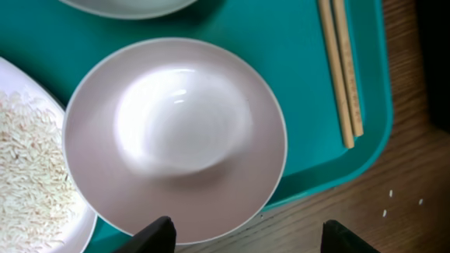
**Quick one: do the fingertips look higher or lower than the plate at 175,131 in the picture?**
Lower

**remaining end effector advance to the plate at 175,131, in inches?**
Approximately 3.7 in

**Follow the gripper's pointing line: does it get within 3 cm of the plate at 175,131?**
No

